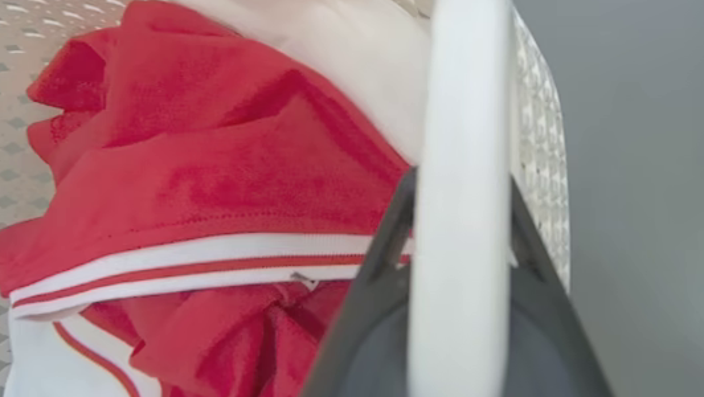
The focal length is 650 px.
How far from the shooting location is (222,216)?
0.176 meters

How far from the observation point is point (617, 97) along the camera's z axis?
368 millimetres

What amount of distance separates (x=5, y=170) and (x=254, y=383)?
167mm

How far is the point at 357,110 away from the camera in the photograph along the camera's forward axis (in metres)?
0.178

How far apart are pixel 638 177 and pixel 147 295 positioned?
281mm

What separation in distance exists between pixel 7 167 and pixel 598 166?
298mm

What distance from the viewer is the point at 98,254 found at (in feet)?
0.619

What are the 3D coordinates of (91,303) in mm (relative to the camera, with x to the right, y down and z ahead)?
(-73, 30, 198)

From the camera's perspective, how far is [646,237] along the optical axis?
35.2 cm

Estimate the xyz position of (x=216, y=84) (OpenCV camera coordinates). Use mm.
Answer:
(-39, -33, 190)

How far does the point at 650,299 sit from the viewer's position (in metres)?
0.347

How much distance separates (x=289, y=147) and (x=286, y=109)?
0.012m

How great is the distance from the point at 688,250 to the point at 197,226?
281mm

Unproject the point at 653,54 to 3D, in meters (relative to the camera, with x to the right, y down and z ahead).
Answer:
(0.181, -0.085, 0.364)

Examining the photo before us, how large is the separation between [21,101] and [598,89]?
30.0cm

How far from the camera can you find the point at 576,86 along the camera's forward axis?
37.6 centimetres

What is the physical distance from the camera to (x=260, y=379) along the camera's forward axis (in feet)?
0.598

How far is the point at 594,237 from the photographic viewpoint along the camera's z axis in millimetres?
361
